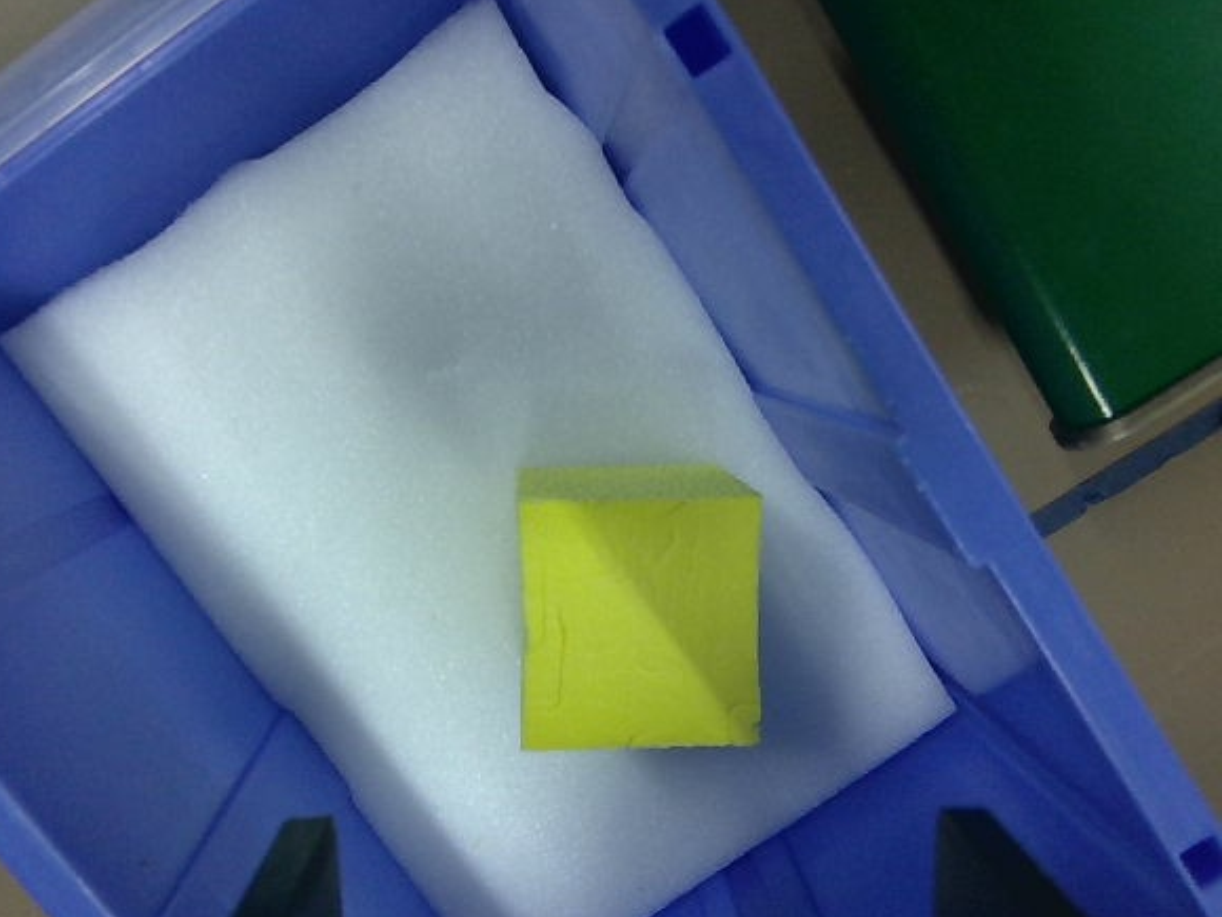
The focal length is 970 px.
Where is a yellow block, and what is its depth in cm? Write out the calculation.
Position in the image: (639, 557)
Edges: (525, 609), (756, 604)
Apparent size = √((756 - 525)² + (609 - 604)²) = 231 px
Actual size ≈ 5.6 cm
Distance from the camera = focal length · actual size / apparent size = 970 · 5.6 / 231 = 23.5 cm
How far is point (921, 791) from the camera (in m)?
0.29
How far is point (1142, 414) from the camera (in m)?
0.25
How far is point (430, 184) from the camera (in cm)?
28.0
